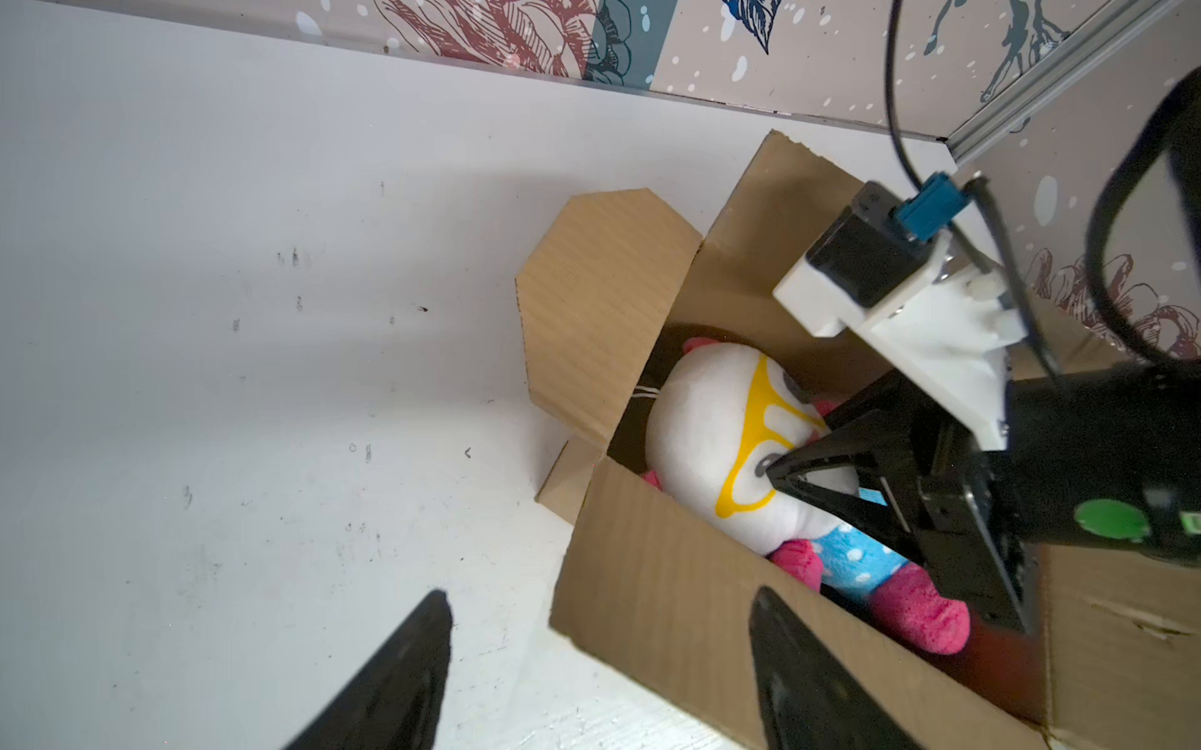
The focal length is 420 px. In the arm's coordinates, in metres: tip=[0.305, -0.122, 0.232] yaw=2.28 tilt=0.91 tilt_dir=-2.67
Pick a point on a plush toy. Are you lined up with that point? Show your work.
Plush toy: pixel (709, 416)
Spot straight below the gripper: (556, 596)
Error right in the image: about 0.095 m
Error up in the image: about 0.077 m
Image right, in the arm's axes = (cos(yaw), sin(yaw)) = (cos(2.28), sin(2.28)) = (-0.651, 0.759)
Image up, in the arm's axes = (-sin(yaw), cos(yaw)) = (-0.759, -0.651)
Move = error right * image right + error up * image up = 0.095 * (-0.651, 0.759) + 0.077 * (-0.759, -0.651) = (-0.120, 0.022) m
Goal = tip + move = (0.305, -0.122) + (-0.120, 0.022) = (0.185, -0.100) m
Length of the move = sqrt((-0.120)^2 + 0.022^2) = 0.122 m
Lined up (within 0.02 m)? 0.122 >= 0.02, so no
